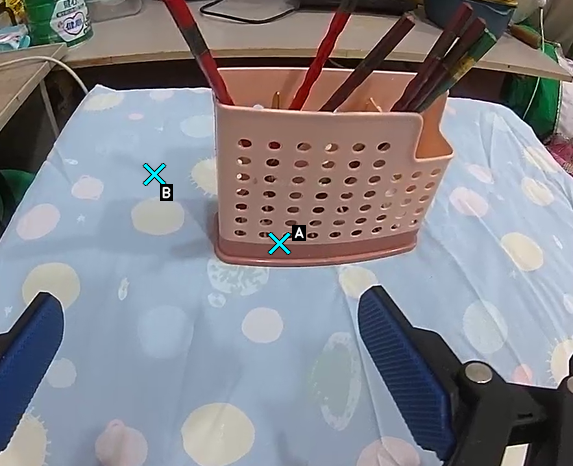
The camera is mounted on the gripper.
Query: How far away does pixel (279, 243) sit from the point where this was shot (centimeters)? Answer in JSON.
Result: {"estimate_cm": 32.2}
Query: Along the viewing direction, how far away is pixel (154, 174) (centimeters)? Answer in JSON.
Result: {"estimate_cm": 39.2}
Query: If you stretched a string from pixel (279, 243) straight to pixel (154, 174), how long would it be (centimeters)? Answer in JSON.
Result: {"estimate_cm": 16.3}
